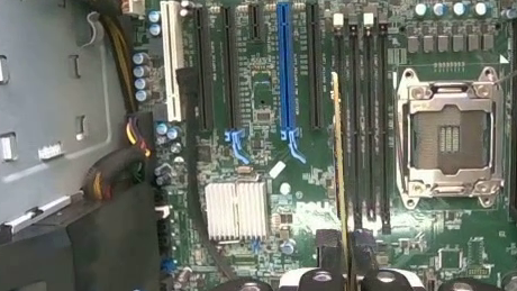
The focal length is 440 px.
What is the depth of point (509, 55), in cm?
31.3
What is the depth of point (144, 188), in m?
0.30
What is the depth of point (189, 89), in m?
0.31
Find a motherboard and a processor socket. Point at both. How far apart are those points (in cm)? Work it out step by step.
Motherboard: pixel (441, 35), depth: about 31.3 cm
Processor socket: pixel (449, 147), depth: about 32.1 cm
Difference in the image plane: about 8.1 cm
Depth difference = 32.1 - 31.3 = 0.8 cm
Distance = sqrt(difference in the image plane^2 + depth difference^2) = sqrt(8.1^2 + 0.8^2) = 8.1 cm
